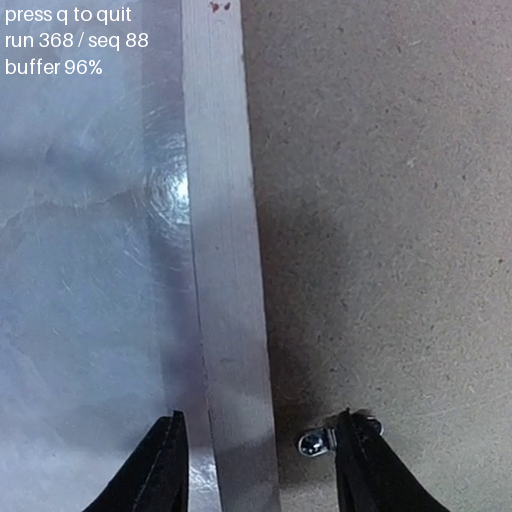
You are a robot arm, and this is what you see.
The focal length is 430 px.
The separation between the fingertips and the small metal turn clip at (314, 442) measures 23 millimeters.
